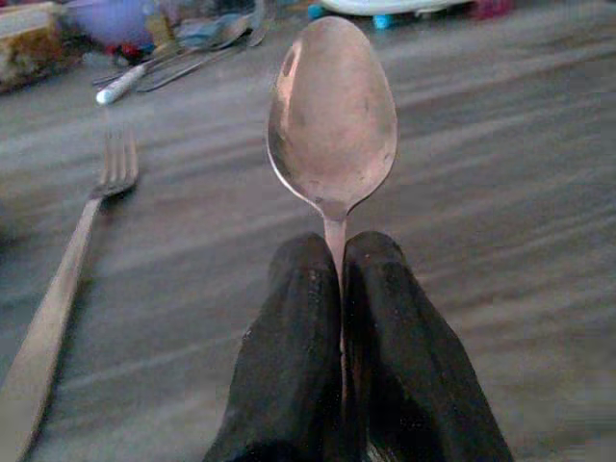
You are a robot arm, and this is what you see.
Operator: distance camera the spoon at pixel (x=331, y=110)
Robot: 120 mm
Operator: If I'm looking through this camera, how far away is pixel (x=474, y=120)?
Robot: 201 mm
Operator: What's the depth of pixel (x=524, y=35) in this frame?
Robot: 299 mm
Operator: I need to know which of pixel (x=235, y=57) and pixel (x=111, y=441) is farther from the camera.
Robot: pixel (x=235, y=57)
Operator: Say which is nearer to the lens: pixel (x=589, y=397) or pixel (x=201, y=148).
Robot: pixel (x=589, y=397)
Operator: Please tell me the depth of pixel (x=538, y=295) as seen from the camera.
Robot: 113 mm
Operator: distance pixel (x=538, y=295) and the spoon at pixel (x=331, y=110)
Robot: 83 mm
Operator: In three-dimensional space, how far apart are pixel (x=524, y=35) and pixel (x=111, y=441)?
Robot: 360 mm
